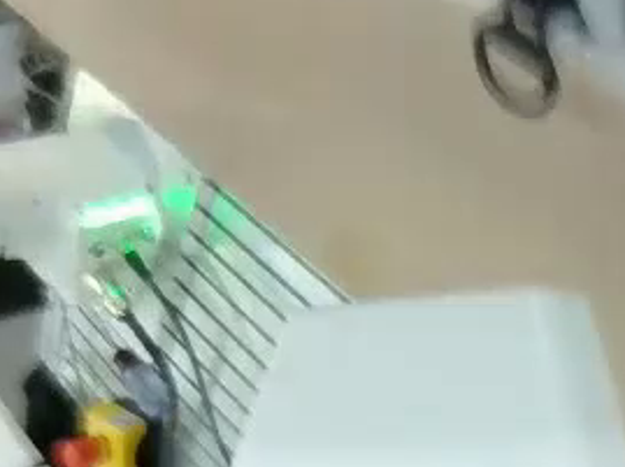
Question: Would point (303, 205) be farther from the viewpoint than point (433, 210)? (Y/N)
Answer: Y.

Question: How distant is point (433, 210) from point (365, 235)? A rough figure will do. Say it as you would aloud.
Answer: Five centimetres.

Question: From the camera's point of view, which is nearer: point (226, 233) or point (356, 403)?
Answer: Point (356, 403).

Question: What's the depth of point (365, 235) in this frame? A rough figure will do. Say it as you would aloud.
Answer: Forty-seven centimetres.

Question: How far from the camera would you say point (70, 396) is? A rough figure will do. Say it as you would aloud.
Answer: One hundred four centimetres.

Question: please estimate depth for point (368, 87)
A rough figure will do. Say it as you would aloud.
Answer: Forty-six centimetres.

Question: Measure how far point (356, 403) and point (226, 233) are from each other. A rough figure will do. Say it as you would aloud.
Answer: Sixty-eight centimetres.

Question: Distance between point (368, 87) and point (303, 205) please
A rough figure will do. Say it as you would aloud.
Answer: Nine centimetres.

